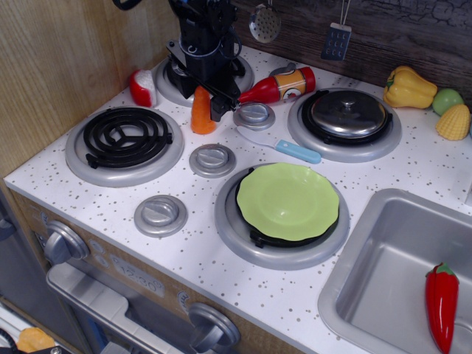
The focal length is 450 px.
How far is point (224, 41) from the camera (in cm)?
44.0
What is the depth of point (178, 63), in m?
0.490
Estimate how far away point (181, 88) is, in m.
0.520
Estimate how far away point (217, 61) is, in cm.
45.6
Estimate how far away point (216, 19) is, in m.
0.385
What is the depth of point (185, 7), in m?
0.401
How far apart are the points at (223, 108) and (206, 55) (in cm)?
7.6
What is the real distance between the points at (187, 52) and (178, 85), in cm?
9.7
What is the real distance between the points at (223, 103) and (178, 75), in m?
0.064
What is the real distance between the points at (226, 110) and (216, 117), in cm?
2.2
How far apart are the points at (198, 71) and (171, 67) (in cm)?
4.9
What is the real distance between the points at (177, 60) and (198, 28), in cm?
9.9
